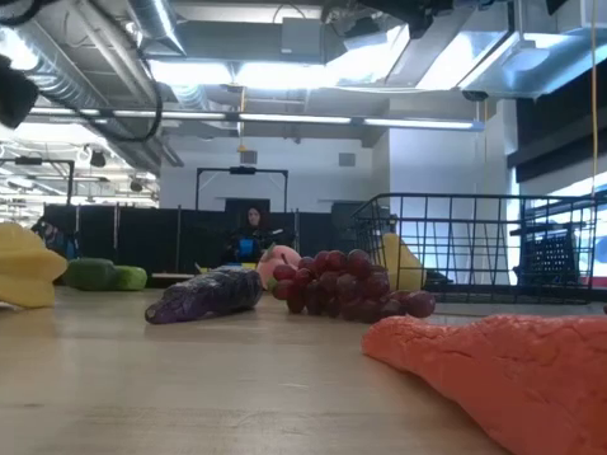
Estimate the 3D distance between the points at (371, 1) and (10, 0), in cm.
34.9
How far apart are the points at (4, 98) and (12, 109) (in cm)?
1.3
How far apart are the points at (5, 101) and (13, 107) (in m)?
0.007
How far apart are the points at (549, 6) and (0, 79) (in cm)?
53.8
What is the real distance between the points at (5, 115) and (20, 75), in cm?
4.3
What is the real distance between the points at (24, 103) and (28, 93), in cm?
1.0
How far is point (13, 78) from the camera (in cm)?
35.1
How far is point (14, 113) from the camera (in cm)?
37.1
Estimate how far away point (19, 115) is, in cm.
36.9
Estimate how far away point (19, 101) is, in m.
0.351
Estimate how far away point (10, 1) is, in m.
0.343
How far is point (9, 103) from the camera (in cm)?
36.0
